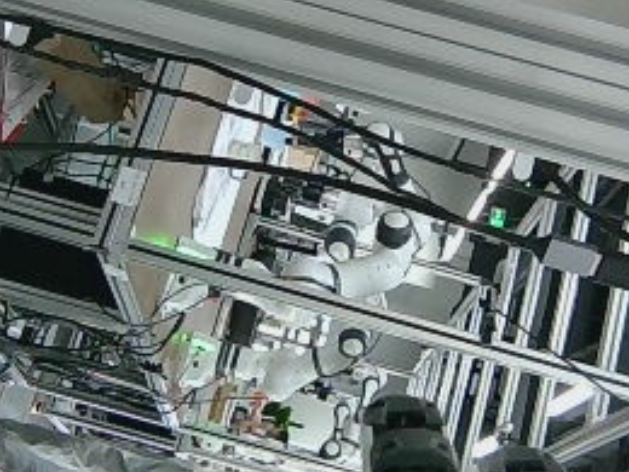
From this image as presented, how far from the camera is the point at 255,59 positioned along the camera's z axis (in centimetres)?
49.0

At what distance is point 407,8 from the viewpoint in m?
0.49

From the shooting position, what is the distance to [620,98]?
48.0 centimetres

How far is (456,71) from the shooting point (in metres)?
0.48

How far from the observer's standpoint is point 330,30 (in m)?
0.49

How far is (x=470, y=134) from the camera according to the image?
1.624 ft

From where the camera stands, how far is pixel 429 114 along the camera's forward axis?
494mm

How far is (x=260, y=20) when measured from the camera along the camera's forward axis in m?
0.49
